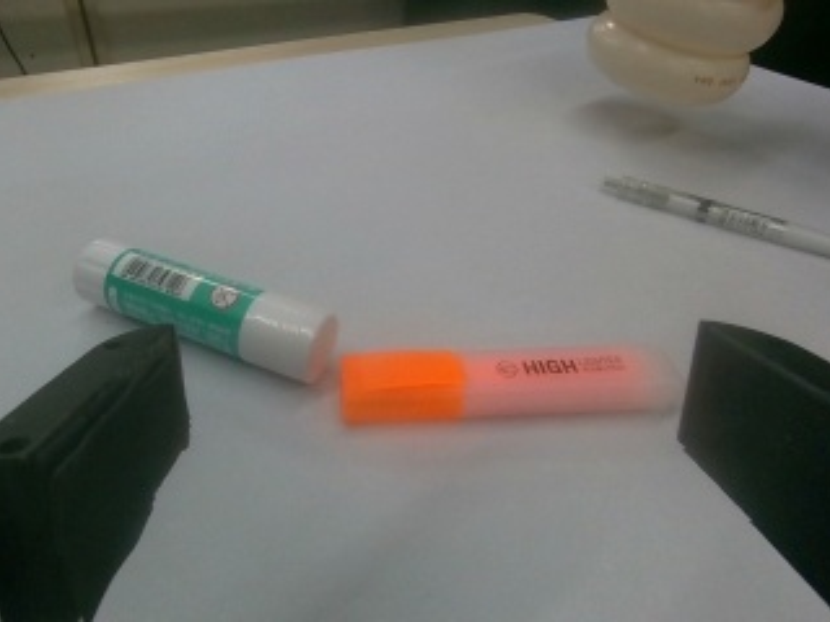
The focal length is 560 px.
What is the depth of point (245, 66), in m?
0.42
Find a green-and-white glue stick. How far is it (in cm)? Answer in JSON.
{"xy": [206, 309], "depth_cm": 19.0}
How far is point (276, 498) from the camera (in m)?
0.16
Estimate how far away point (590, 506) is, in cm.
16.9
